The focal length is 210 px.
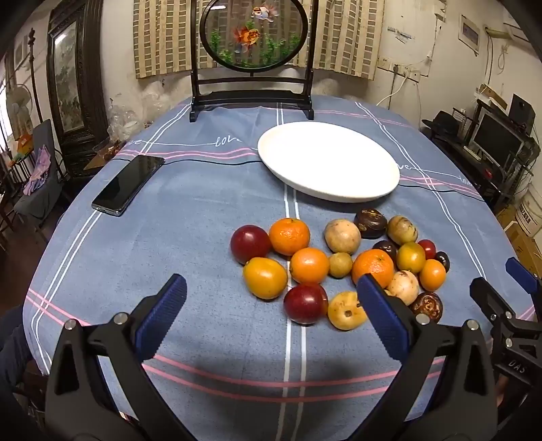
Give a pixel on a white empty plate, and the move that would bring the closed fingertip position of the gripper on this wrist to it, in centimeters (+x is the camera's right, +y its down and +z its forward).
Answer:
(329, 161), offset (10.8, -13.3, 23.6)

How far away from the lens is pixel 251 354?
0.145 m

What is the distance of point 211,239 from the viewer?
0.239 metres

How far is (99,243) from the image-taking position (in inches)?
8.56

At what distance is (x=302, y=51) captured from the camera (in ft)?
2.821

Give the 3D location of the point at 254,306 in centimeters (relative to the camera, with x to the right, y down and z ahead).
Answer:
(-1.5, 8.6, 18.4)

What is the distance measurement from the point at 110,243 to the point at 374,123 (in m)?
0.701

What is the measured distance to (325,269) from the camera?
0.190m

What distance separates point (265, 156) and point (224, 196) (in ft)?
0.293

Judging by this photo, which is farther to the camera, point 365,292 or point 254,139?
point 254,139

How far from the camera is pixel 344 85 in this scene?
1.047 metres

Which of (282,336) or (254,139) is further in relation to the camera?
(254,139)

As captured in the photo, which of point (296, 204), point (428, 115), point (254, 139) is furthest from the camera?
point (428, 115)

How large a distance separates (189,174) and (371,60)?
3.776 ft

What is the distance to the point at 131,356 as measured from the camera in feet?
0.143

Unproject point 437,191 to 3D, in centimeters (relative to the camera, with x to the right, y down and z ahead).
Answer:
(34.6, -4.9, 32.9)

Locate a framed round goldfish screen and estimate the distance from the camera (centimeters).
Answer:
(252, 37), 42.4 centimeters

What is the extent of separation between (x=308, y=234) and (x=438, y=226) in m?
0.243

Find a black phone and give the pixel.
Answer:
(129, 185)

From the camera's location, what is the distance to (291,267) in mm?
194
